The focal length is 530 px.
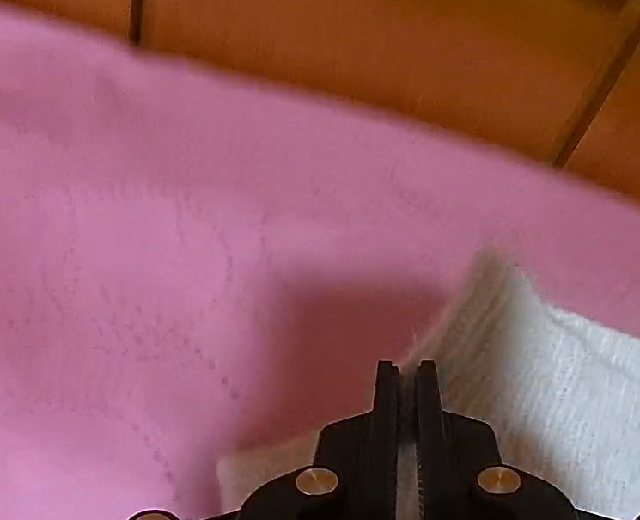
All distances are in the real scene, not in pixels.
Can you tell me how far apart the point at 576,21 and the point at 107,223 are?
345 mm

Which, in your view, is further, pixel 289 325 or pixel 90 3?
pixel 90 3

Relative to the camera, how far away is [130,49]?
385 mm

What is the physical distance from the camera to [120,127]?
0.312 metres

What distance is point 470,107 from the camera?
0.398 meters

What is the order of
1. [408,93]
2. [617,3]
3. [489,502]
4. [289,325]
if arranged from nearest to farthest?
1. [489,502]
2. [289,325]
3. [617,3]
4. [408,93]

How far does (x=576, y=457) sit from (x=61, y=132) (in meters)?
0.333

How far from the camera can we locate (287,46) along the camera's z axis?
1.273 ft

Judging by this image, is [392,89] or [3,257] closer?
[3,257]

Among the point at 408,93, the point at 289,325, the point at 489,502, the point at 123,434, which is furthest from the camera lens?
the point at 408,93

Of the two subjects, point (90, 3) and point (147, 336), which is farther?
point (90, 3)

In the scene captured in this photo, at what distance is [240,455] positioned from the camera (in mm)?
192

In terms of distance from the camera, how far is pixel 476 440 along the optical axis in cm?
9.3

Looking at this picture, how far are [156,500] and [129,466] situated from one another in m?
0.017

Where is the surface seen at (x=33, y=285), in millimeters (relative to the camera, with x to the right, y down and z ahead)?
(-135, 13, 220)

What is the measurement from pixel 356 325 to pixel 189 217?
0.343ft

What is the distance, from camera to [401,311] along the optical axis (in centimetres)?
26.3

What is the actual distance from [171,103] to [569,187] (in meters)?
0.317

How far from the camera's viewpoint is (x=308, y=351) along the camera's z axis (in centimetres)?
23.5

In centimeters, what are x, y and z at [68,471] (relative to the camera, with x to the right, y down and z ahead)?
(-9.6, 7.7, 16.9)

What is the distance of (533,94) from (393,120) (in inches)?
4.52

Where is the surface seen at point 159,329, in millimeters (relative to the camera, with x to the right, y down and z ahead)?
(-71, 30, 223)

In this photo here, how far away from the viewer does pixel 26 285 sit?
0.219 m
